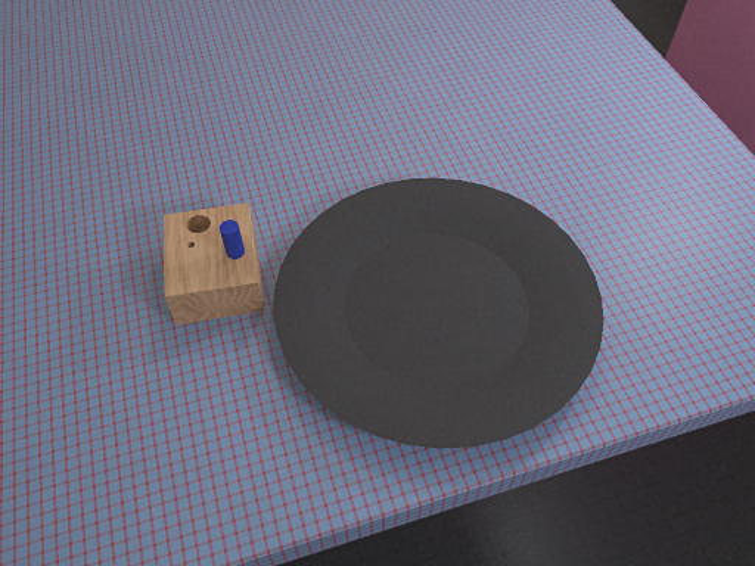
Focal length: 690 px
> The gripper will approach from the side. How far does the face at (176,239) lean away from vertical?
90°
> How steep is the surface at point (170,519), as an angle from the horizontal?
0°
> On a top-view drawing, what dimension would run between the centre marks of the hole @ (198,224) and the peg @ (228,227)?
1.7 in
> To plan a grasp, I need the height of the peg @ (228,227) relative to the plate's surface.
1.1 in
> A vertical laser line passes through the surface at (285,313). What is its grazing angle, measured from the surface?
77°
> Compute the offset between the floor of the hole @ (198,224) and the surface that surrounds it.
0.5 in
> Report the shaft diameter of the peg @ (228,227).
0.5 in
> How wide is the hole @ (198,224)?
0.7 in
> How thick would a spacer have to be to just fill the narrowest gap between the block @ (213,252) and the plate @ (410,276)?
0.4 in
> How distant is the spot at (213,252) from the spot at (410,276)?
6.0 in
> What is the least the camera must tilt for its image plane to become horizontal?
37°
